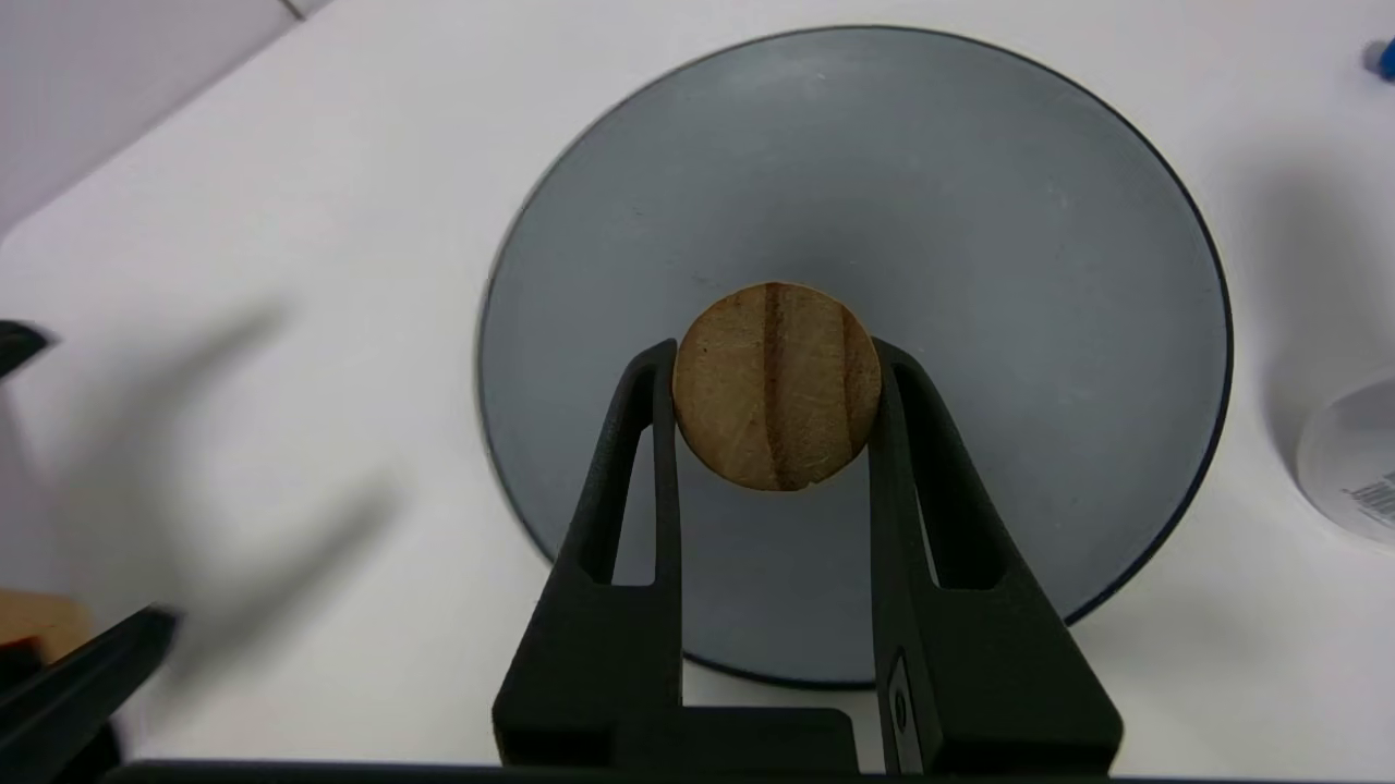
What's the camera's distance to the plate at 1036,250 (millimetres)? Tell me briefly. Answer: The plate at 1036,250 has a depth from the camera of 237 millimetres.
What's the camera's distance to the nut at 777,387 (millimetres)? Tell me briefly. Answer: The nut at 777,387 has a depth from the camera of 120 millimetres.
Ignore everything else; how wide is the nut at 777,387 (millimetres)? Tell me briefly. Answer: The width across the nut at 777,387 works out to 35 millimetres.
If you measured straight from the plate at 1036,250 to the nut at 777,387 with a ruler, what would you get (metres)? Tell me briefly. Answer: The distance separating the plate at 1036,250 and the nut at 777,387 is roughly 0.161 metres.
